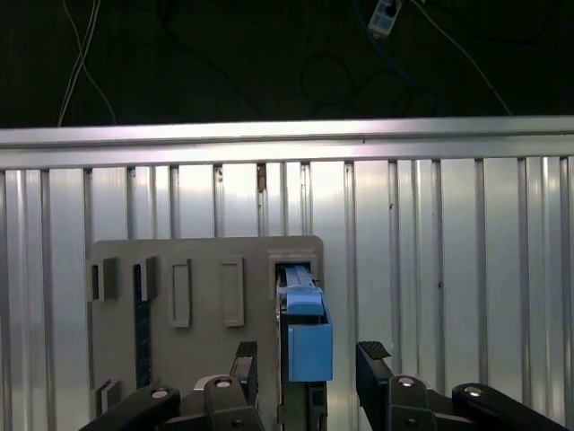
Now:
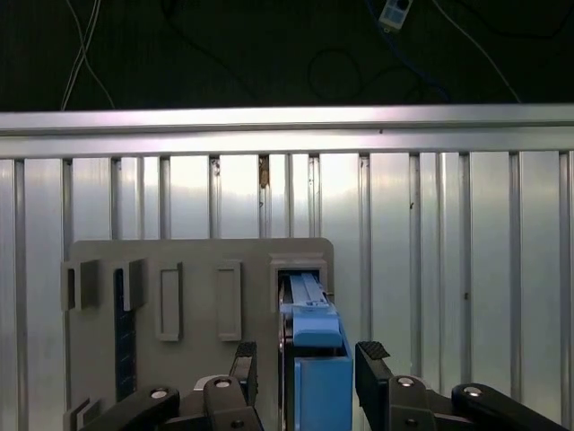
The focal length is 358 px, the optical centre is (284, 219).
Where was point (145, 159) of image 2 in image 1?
[157, 168]
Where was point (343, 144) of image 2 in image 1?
[331, 153]
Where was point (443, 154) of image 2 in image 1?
[418, 161]
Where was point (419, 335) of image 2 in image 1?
[399, 319]
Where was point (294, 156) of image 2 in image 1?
[288, 164]
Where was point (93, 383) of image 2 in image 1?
[113, 366]
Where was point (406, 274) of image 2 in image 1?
[387, 266]
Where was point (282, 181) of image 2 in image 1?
[278, 186]
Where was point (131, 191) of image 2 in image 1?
[144, 197]
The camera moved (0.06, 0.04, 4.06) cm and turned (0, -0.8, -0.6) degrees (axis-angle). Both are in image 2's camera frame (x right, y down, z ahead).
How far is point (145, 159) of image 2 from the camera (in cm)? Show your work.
Match in image 1: (157, 168)
Lens distortion: small
Without the rotation = (157, 168) rotated by (0, 0.8, 0.6) degrees = (163, 167)
Disparity in x = 163 − 145 = 18 px
Pixels from centre = 163 − 284 = -121 px
Depth = (focal length × move right − pixels from centre × move ahead) ÷ disparity = (358 × 0.06 − (-121) × 4.06) ÷ 18 = (21.48 − (-491.26)) ÷ 18 = 512.74 ÷ 18 = 28.5 cm
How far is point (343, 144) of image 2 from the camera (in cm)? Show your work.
Match in image 1: (331, 153)
Lens distortion: small
Without the rotation = (331, 153) rotated by (0, 0.8, 0.6) degrees = (337, 153)
Disparity in y = 153 − 144 = 9 px, too small to triangulate
Depth ≈ 28.5 cm
